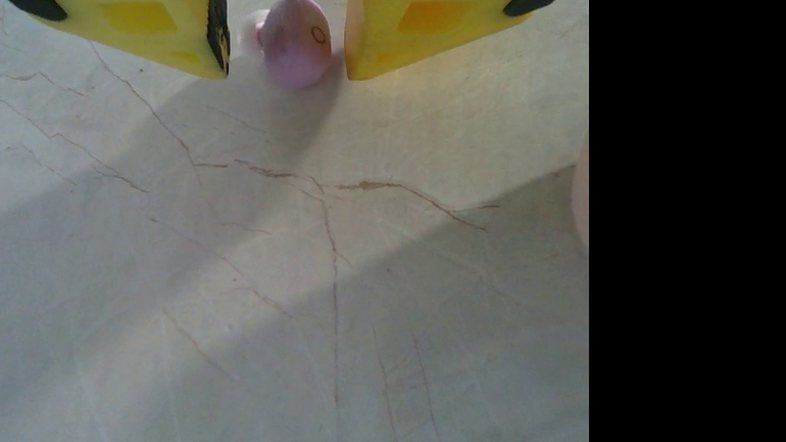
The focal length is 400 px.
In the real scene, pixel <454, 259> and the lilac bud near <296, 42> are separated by 57 millimeters, point to point.
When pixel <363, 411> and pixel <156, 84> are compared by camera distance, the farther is pixel <156, 84>.
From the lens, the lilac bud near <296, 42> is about 89 millimeters away.
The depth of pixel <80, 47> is 140 millimeters.
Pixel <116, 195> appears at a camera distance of 109 millimeters.
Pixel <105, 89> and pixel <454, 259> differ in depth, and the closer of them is pixel <454, 259>.
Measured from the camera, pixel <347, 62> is 87 millimeters away.
